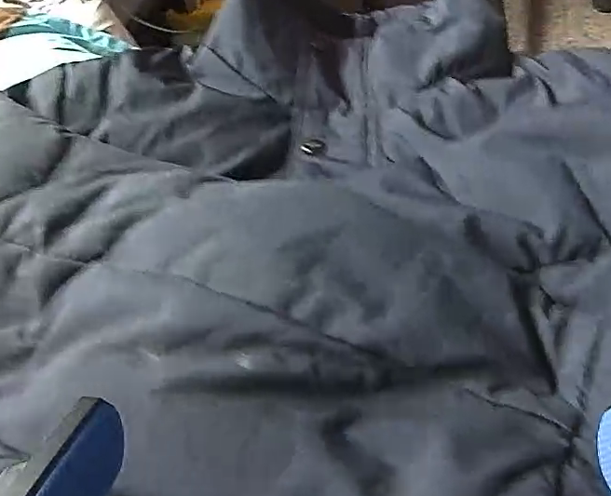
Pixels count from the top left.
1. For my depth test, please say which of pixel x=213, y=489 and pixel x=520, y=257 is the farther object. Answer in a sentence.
Between pixel x=520, y=257 and pixel x=213, y=489, the one that lies farther from the camera is pixel x=520, y=257.
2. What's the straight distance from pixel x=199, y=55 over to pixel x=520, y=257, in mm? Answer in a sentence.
A string stretched from pixel x=199, y=55 to pixel x=520, y=257 would measure 294 millimetres.
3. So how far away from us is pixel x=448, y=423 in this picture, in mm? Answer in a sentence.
The depth at pixel x=448, y=423 is 223 millimetres.
